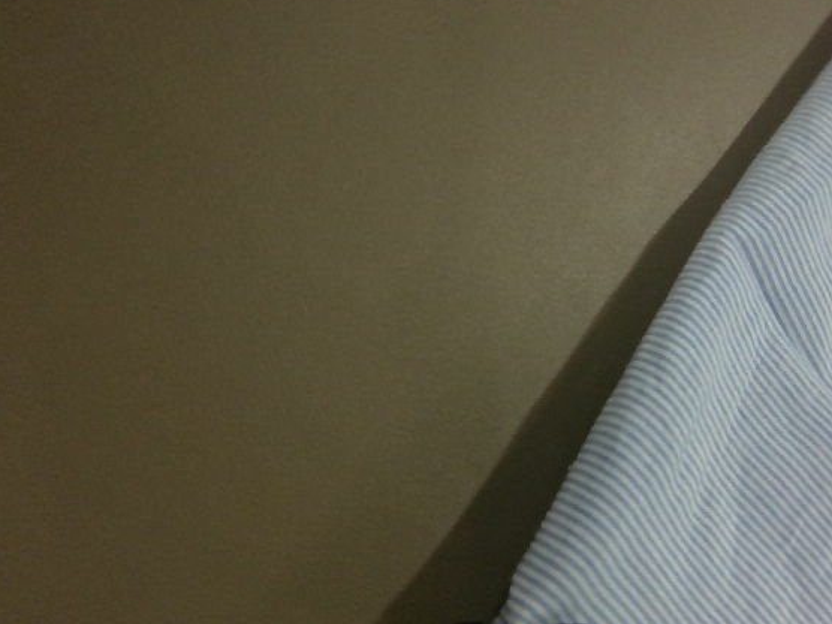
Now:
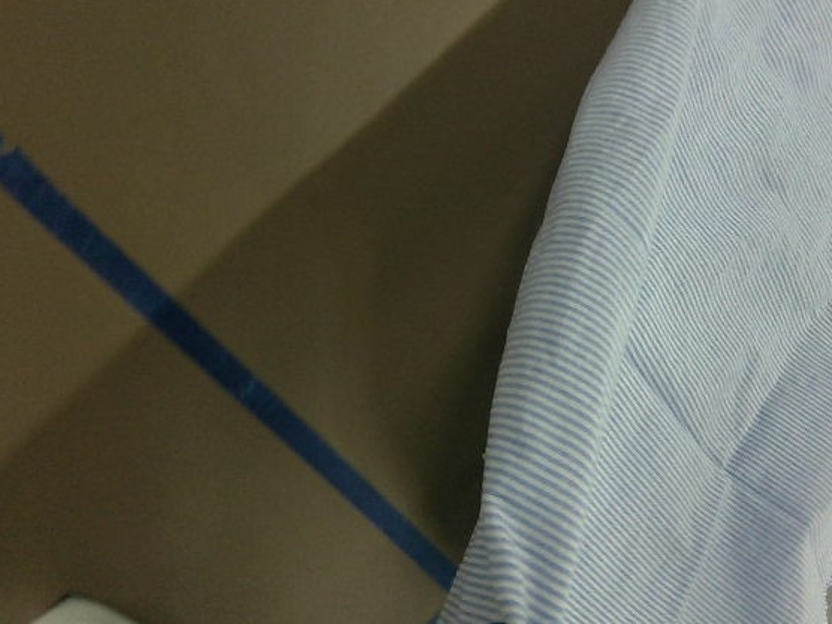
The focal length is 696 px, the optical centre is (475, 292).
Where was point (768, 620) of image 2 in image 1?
out of view
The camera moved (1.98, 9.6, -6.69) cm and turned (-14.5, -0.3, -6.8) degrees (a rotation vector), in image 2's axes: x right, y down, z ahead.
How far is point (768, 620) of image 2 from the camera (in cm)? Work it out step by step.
Same point in image 1: out of view, so can't triangulate
Estimated depth ≈ 25.5 cm
